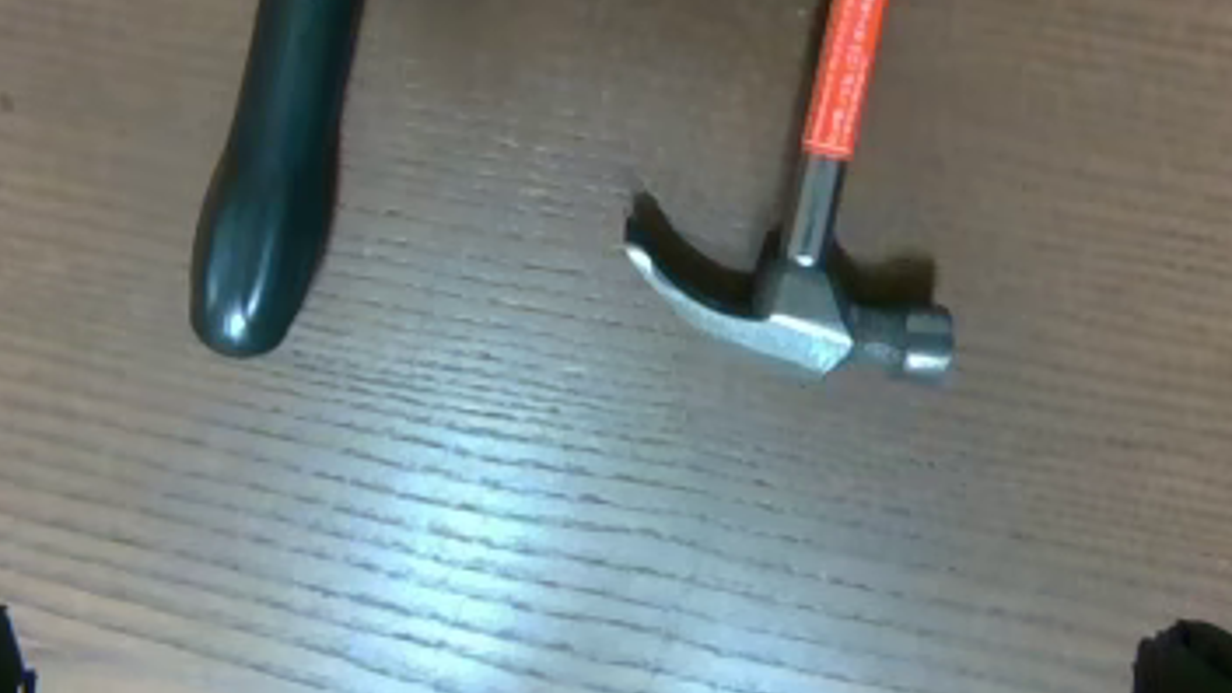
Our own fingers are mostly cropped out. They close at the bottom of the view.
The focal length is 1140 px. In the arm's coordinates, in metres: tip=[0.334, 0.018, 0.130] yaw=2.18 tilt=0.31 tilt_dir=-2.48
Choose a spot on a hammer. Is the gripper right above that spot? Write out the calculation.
Hammer: pixel (789, 309)
Where the gripper would land: (589, 334)
Error right in the image ≈ 0.039 m
Error up in the image ≈ 0.008 m
Image right, in the arm's axes = (cos(yaw), sin(yaw)) = (cos(2.18), sin(2.18)) = (-0.572, 0.820)
Image up, in the arm's axes = (-sin(yaw), cos(yaw)) = (-0.820, -0.572)
Move = error right × image right + error up × image up = 0.039 × (-0.572, 0.820) + 0.008 × (-0.820, -0.572) = (-0.029, 0.027) m
Goal = tip + move = (0.334, 0.018) + (-0.029, 0.027) = (0.305, 0.045) m
Distance to move = √((-0.029)² + 0.027²) = 0.040 m
Lined up (within 0.02 m)? 0.040 ≥ 0.02, so no
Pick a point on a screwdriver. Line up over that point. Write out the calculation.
Screwdriver: pixel (267, 208)
Where the gripper would land: (589, 334)
Error right in the image ≈ -0.060 m
Error up in the image ≈ 0.027 m
Image right, in the arm's axes = (cos(yaw), sin(yaw)) = (cos(2.18), sin(2.18)) = (-0.572, 0.820)
Image up, in the arm's axes = (-sin(yaw), cos(yaw)) = (-0.820, -0.572)
Move = error right × image right + error up × image up = -0.060 × (-0.572, 0.820) + 0.027 × (-0.820, -0.572) = (0.012, -0.065) m
Goal = tip + move = (0.334, 0.018) + (0.012, -0.065) = (0.346, -0.047) m
Distance to move = √(0.012² + (-0.065)²) = 0.066 m
Lined up before moving (within 0.02 m)? 0.066 ≥ 0.02, so no
